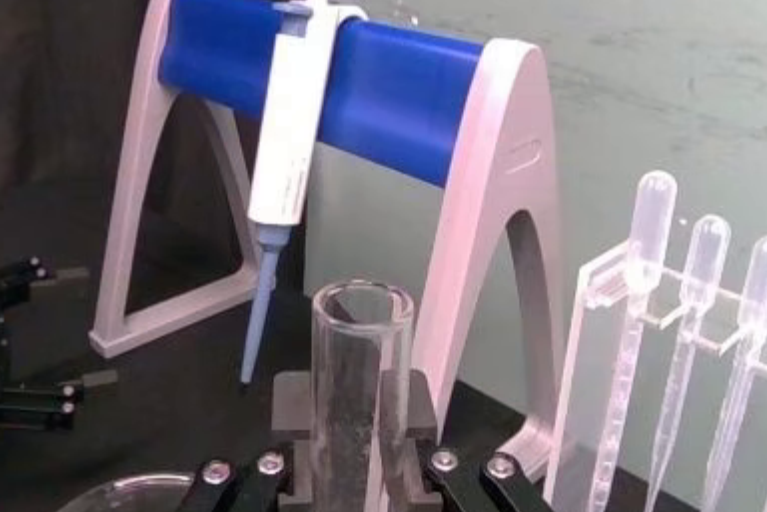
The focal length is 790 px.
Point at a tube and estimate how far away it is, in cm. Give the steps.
Pixel: (360, 377)
Endpoints: (314, 418), (406, 422)
Span in the image = √((406 - 314)² + (422 - 418)²) = 92 px
Actual span ≈ 1.6 cm
Distance from the camera = focal length · actual span / span in the image = 790 · 1.6 / 92 = 13.7 cm
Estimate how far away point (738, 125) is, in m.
0.671
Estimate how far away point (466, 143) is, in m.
0.359
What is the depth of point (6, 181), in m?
0.885
